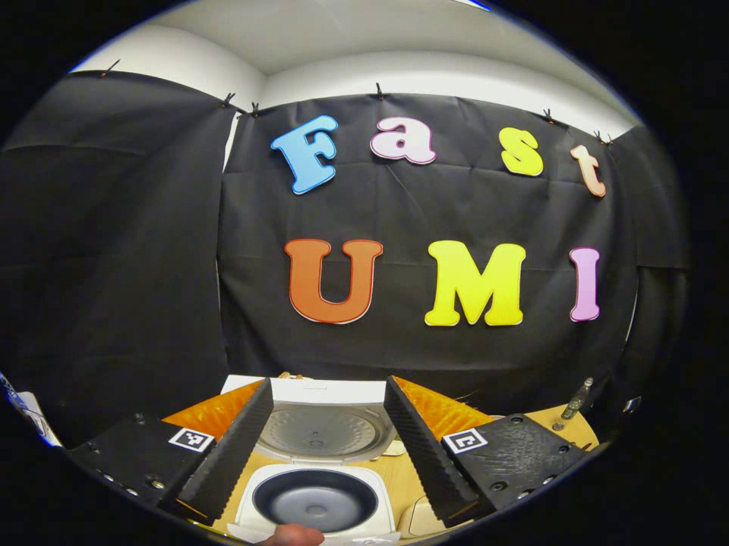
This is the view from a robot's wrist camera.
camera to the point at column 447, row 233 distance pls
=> It's 73.4 cm away.
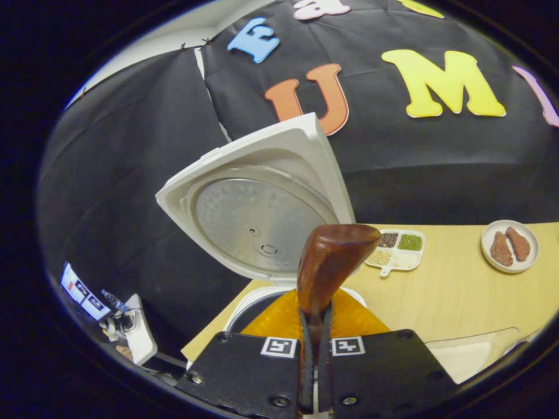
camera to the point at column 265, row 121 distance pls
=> It's 66.9 cm away.
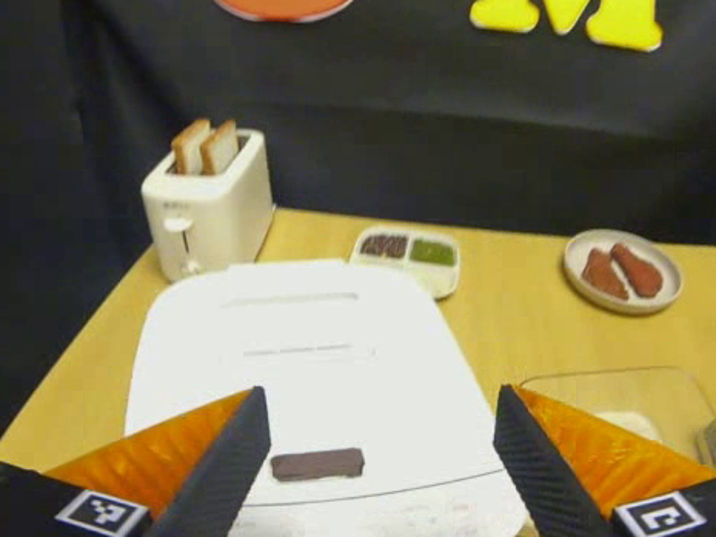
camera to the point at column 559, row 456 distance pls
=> It's 11.0 cm away.
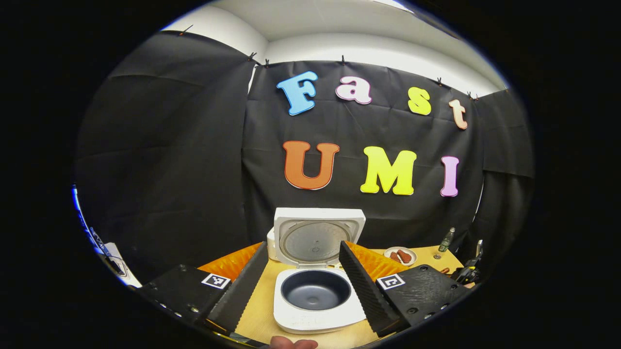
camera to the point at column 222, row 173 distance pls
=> It's 72.0 cm away.
